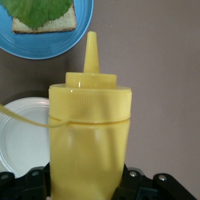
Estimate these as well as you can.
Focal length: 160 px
Tell me if the blue plate at 49,45 is farther away than the point at 141,160.
Answer: no
Depth-wise, which is further back, the bread at 49,24 or the bottle at 88,133?
Answer: bread
Distance of the lettuce at 36,10 from the lens? Give it in inches.
Answer: 10
Give me the depth of the point at 189,158. Give it in inches.
Answer: 15
